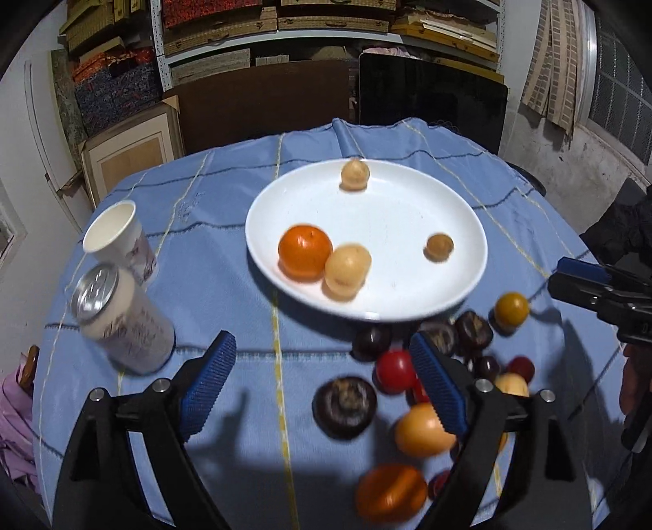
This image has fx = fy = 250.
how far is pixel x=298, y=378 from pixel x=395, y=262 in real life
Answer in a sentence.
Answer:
As the crow flies, pixel x=395, y=262 to pixel x=298, y=378 is 14.4 cm.
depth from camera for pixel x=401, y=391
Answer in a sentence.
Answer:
The distance from the camera to pixel x=401, y=391 is 15.6 cm.
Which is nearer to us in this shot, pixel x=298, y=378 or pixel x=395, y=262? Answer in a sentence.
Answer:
In the comparison between pixel x=298, y=378 and pixel x=395, y=262, the closer to the camera is pixel x=298, y=378.
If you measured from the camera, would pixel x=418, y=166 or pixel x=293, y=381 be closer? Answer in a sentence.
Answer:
Checking pixel x=418, y=166 against pixel x=293, y=381, the one with less depth is pixel x=293, y=381.
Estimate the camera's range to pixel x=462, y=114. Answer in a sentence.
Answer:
Pixel x=462, y=114 sits 104.1 cm from the camera.
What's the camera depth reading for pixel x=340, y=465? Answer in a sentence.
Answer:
Pixel x=340, y=465 appears at a camera distance of 13.4 cm.
